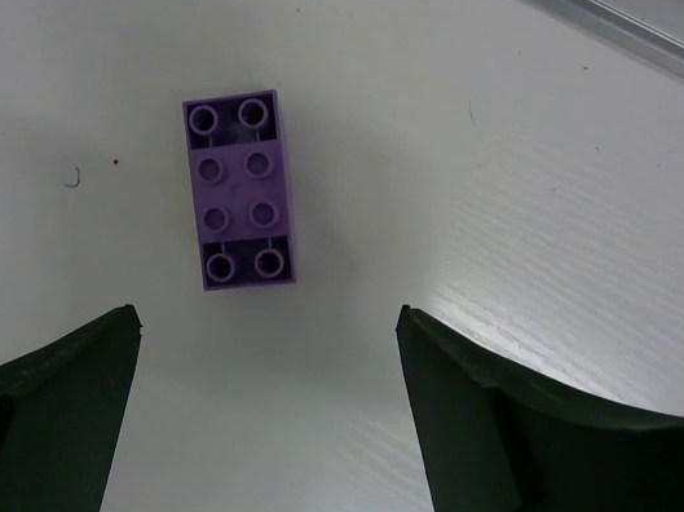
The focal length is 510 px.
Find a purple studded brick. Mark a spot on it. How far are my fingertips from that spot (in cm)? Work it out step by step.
Where the fingertips would meet: pixel (266, 318), depth ~ 14.9 cm
Purple studded brick: pixel (234, 132), depth ~ 16.9 cm
Forward = object depth - fingertip depth = 16.9 - 14.9 = 2.0 cm
Right of the fingertips ~ -1.1 cm
Down from the fingertips ~ -5.9 cm
Total distance = sqrt(forward**2 + right**2 + down**2) = sqrt(2.0**2 + (-1.1)**2 + (-5.9)**2) = 6.3 cm
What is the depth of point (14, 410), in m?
0.082
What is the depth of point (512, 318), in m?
0.178
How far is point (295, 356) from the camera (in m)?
0.187
